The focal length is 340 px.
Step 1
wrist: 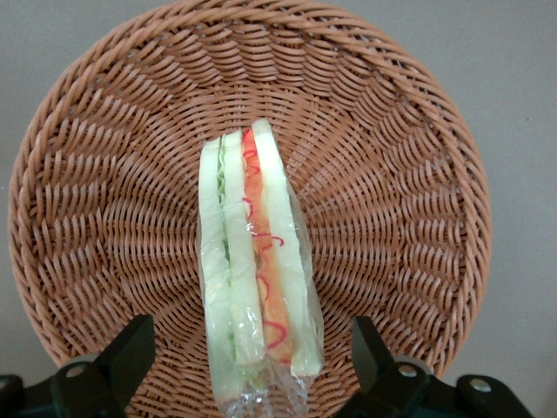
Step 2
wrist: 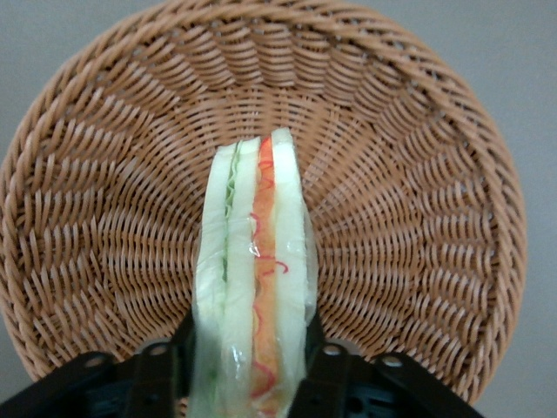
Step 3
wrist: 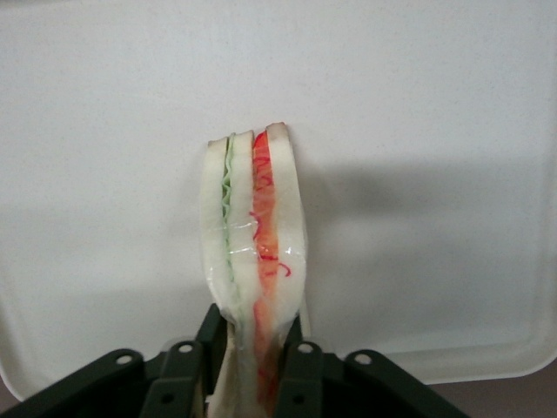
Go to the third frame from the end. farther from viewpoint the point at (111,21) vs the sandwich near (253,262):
point at (111,21)
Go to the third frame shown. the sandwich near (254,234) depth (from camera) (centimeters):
15.2
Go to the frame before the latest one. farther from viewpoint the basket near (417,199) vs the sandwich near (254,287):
basket
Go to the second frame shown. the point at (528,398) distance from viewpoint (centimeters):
25.7
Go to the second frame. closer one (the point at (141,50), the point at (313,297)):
point at (313,297)
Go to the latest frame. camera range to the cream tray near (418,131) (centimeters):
19.2
